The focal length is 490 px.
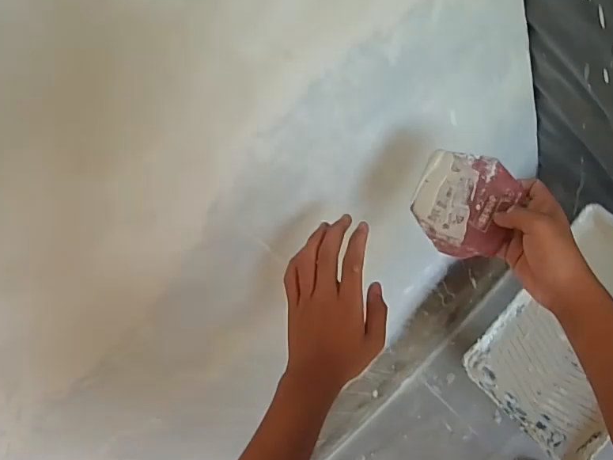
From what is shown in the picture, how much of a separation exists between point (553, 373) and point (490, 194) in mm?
437

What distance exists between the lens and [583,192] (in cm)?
82.4

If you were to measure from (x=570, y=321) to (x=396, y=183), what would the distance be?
28.5cm

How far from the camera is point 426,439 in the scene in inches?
46.22

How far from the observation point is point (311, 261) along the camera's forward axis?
1.452 ft

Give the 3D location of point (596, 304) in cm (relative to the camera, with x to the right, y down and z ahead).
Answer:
(24.0, 6.1, 34.6)

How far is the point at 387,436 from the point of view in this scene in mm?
1215

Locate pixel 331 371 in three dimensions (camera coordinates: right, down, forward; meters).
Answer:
(0.023, 0.124, 0.416)

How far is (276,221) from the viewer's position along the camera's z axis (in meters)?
0.481

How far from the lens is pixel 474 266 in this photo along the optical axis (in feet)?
3.365

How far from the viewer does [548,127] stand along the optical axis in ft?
2.476

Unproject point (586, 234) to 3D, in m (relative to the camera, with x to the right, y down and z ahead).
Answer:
(0.480, 0.007, 0.733)

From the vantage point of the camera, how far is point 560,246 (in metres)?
0.368

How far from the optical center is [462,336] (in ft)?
4.118

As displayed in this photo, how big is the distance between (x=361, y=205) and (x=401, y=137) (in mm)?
92
